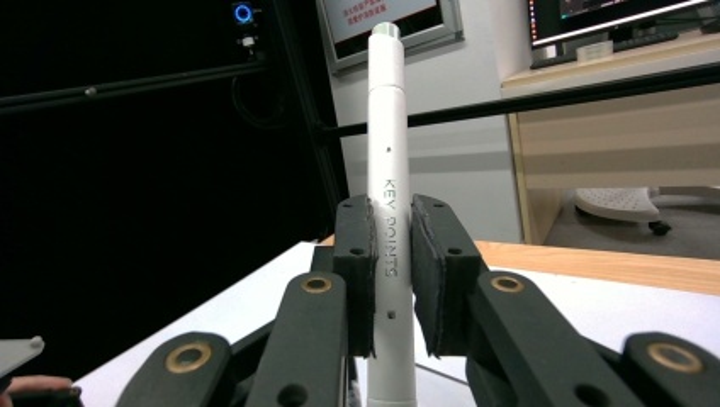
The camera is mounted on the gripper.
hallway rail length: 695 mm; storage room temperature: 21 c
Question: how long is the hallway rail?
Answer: 695 mm

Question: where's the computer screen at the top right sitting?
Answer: on a wooden desk

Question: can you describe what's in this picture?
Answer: a black two-fingered gripper holds a white pen-like stick upright over a white surface, with a dark backdrop on the left and a desk with a screen in the background on the right.

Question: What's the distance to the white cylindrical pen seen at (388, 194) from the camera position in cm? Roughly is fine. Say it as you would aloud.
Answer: eleven centimetres

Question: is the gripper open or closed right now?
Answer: it's closed around the white pen-like stick.

